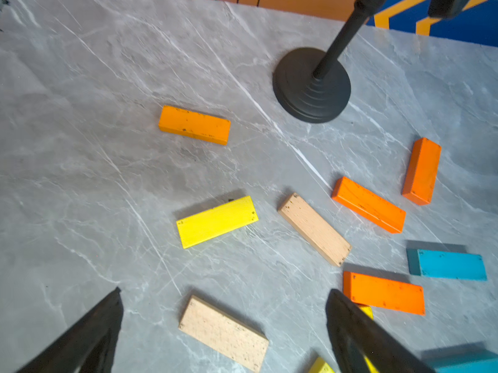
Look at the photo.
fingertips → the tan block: 142 mm
